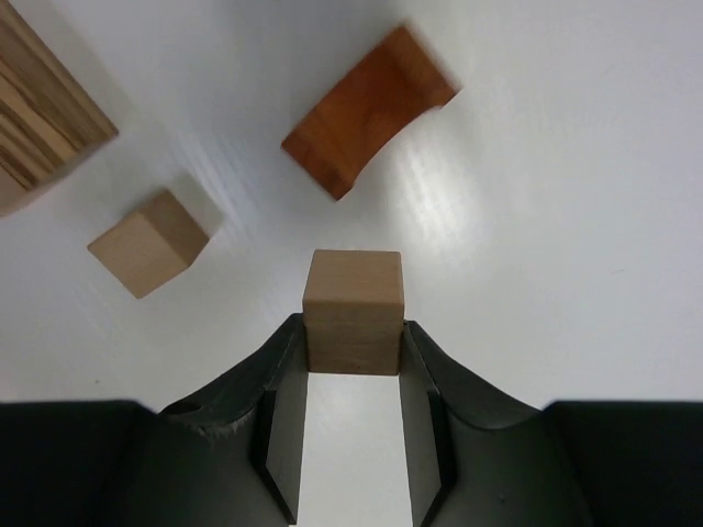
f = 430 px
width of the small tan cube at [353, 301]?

30 millimetres.

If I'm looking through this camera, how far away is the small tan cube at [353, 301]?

127 millimetres.

